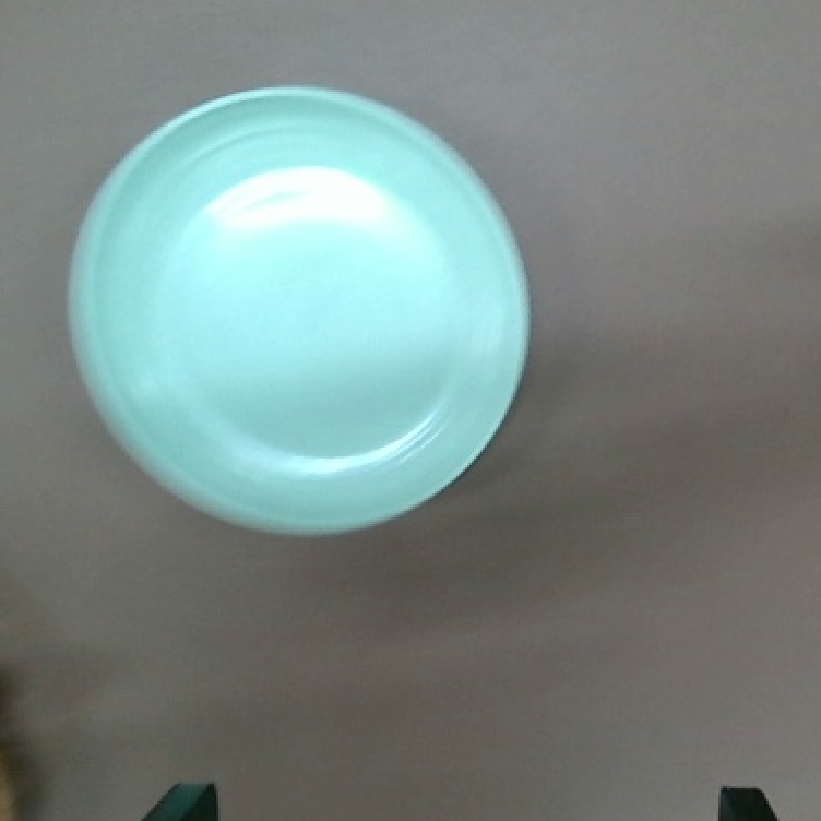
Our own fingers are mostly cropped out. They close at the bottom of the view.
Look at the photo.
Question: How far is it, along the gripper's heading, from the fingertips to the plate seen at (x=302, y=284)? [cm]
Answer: 24.5 centimetres along the approach axis.

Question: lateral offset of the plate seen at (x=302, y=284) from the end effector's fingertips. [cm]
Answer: Estimate: 9.4 centimetres to the left.

